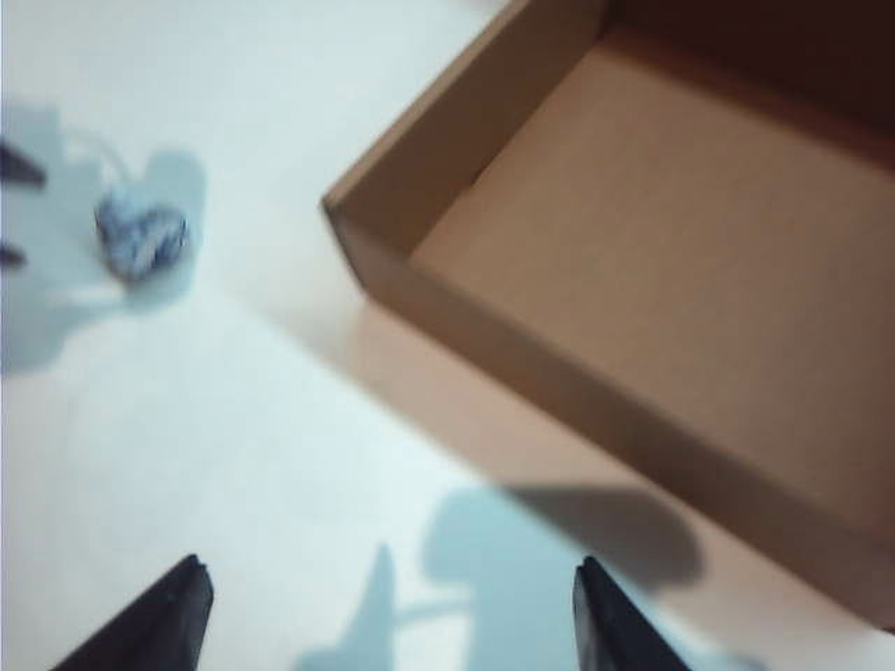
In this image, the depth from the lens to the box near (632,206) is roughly 25.9 cm.
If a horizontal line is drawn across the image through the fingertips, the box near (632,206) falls above it.
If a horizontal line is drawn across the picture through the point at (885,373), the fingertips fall below it.
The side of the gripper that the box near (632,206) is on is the right.
